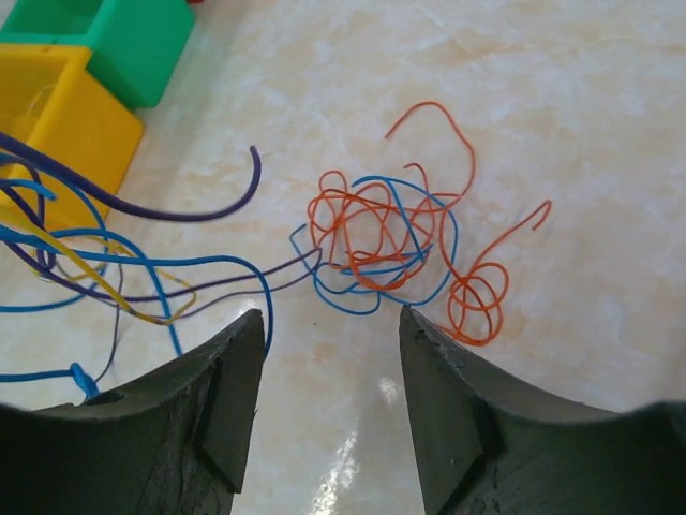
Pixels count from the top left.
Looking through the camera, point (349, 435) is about 9.5 in away.
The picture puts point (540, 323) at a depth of 9.4 in.
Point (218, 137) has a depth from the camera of 13.2 in.
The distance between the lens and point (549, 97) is 11.2 in.
